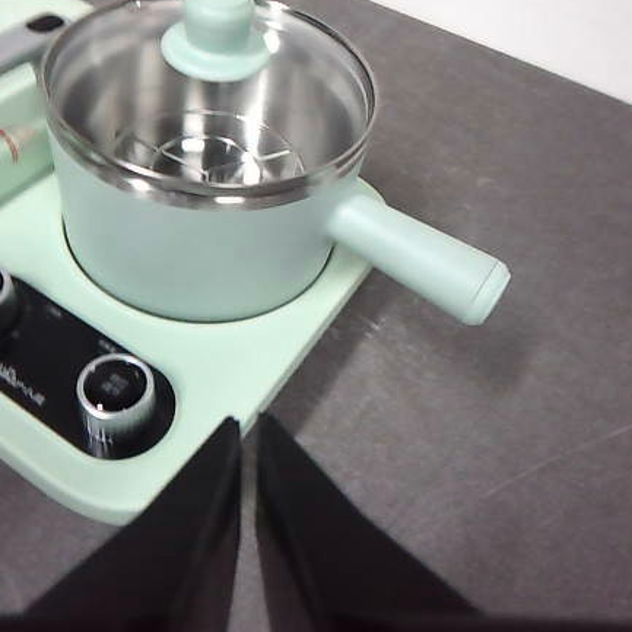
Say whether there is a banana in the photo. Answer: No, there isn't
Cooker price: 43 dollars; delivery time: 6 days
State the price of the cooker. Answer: The cooker costs 43 dollars.
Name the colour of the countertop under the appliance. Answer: Dark grey
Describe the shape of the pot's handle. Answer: The handle is a straight, rounded cylinder.
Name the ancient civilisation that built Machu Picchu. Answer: The Inca
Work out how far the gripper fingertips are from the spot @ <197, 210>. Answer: 6.3 inches.
